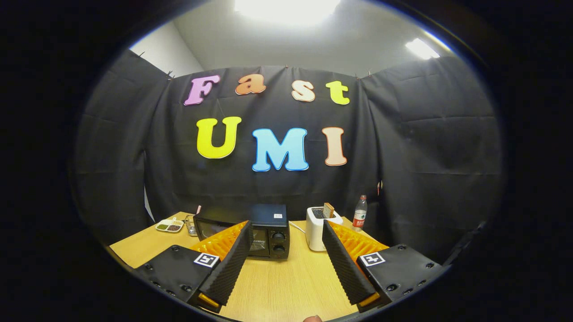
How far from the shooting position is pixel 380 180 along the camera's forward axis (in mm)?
819

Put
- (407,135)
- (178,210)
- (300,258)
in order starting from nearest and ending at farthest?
1. (300,258)
2. (407,135)
3. (178,210)

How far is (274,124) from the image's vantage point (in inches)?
35.58

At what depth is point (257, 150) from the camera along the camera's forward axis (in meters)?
0.883

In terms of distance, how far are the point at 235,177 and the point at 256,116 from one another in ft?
1.554

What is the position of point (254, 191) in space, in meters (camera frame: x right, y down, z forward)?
(-0.227, 0.200, 0.875)

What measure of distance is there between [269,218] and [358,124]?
94.9 centimetres

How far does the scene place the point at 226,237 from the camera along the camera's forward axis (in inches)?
3.88

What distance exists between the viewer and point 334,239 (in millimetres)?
100

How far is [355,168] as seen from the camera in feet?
3.137

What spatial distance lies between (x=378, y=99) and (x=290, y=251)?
120.9 centimetres

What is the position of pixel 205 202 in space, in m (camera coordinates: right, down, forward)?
(-0.577, 0.304, 0.824)

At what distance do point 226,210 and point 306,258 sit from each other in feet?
1.223

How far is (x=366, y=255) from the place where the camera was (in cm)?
6.3

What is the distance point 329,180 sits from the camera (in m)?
0.941

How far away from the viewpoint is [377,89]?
820 mm

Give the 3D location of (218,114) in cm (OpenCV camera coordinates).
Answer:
(-50.0, -39.0, 85.1)

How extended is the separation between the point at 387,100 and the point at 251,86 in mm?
990

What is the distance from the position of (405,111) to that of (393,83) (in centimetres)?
29.0

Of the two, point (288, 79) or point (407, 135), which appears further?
point (288, 79)

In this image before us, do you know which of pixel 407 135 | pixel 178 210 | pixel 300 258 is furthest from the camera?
pixel 178 210

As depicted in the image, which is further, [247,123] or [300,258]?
[247,123]

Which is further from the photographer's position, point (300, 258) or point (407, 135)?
point (407, 135)
